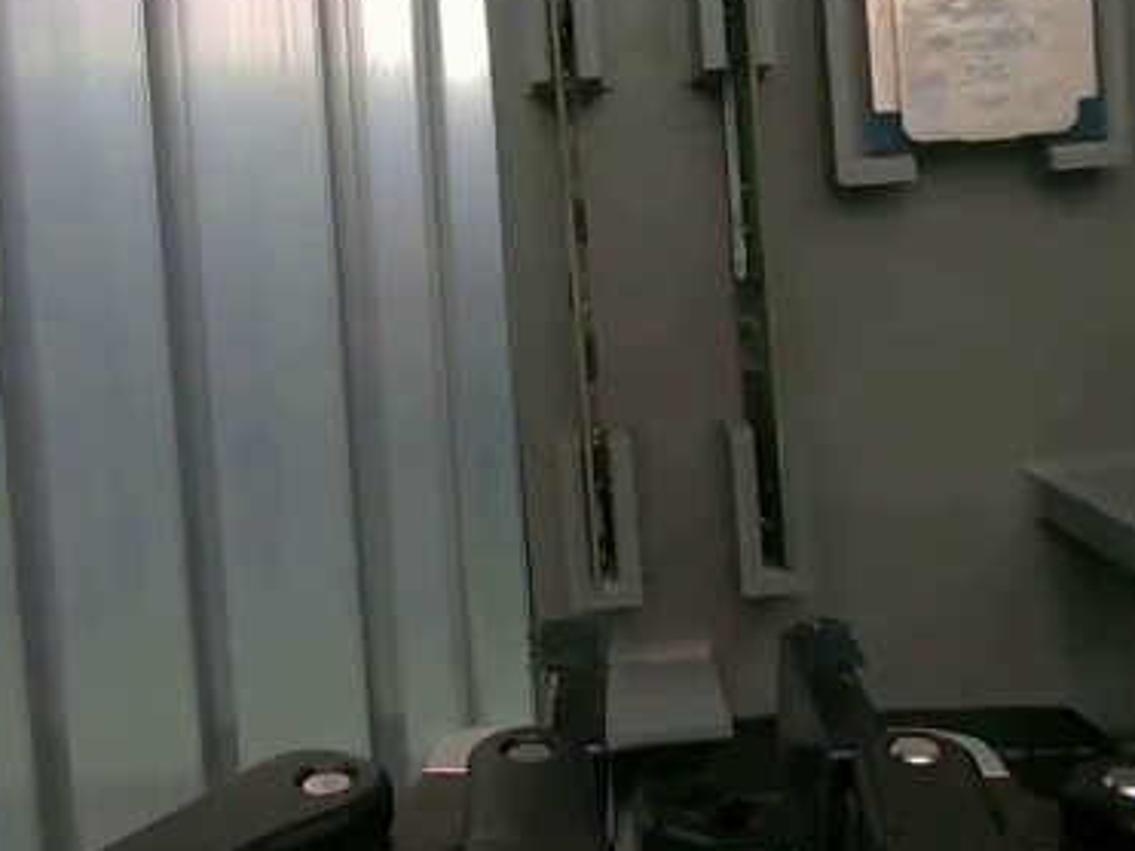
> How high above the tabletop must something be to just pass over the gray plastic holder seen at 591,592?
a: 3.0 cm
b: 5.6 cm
a
